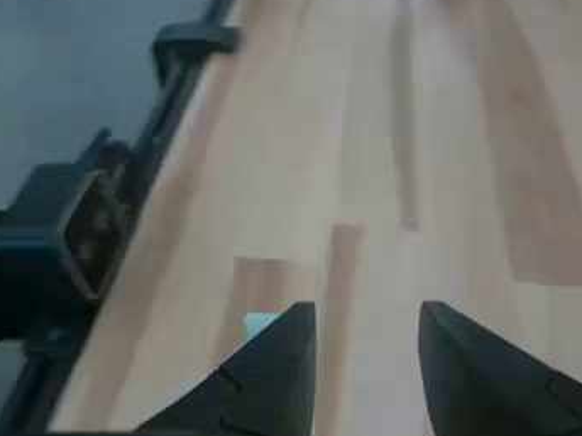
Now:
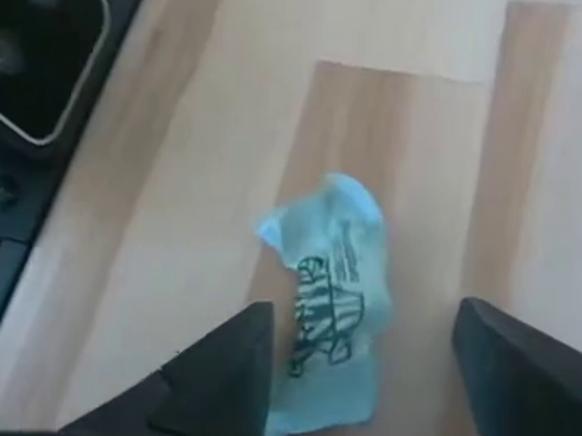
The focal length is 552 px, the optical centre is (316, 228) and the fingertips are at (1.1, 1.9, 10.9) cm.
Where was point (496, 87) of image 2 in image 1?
[330, 268]
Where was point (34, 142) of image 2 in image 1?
[91, 297]
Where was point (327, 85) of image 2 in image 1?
[243, 268]
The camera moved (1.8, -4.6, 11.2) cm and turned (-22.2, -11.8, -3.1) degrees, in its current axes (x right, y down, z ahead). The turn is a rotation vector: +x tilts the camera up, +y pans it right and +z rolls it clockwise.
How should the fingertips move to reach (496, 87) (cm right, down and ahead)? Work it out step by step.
Same point in image 1: (330, 268)
Lens distortion: small
Corrected for the turn = (330, 268) rotated by (22.2, 11.8, 3.1) degrees = (455, 49)
Parallax in x = 455 - 496 = -41 px
Pixels from centre = 455 - 316 = 139 px
Depth = (focal length × move right - pixels from centre × move ahead) / parallax = (552 × 1.8 - 139 × 11.2) / (-41) = (993.6 - 1556.8) / (-41) = -563.2 / (-41) = 13.7 cm
Right of the camera = (x - centre x) × depth / focal length = (496 - 316) × 13.7 / 552 = 4.5 cm
Down from the camera = (y - centre y) × depth / focal length = (87 - 228) × 13.7 / 552 = -3.5 cm
Offset = (right, down, depth) - fingertips = (4.5, -3.5, 13.7) - (1.1, 1.9, 10.9) = (3.4, -5.4, 2.8) cm
Would closing now pinch that exact spot? no
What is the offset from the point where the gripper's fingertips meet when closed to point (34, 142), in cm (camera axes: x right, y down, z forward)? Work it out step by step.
Same point in image 1: (91, 297)
Lens distortion: small
Corrected for the turn = (91, 297) rotated by (22.2, 11.8, 3.1) degrees = (214, 72)
Parallax in x = 214 - 34 = 180 px
Pixels from centre = 214 - 316 = -102 px
Depth = (focal length × move right - pixels from centre × move ahead) / parallax = (552 × 1.8 - (-102) × 11.2) / 180 = (993.6 - (-1142.4)) / 180 = 2136 / 180 = 11.9 cm
Right of the camera = (x - centre x) × depth / focal length = (34 - 316) × 11.9 / 552 = -6.1 cm
Down from the camera = (y - centre y) × depth / focal length = (142 - 228) × 11.9 / 552 = -1.9 cm
Offset = (right, down, depth) - fingertips = (-6.1, -1.9, 11.9) - (1.1, 1.9, 10.9) = (-7.2, -3.8, 1.0) cm
Would closing now pinch that exact spot? no
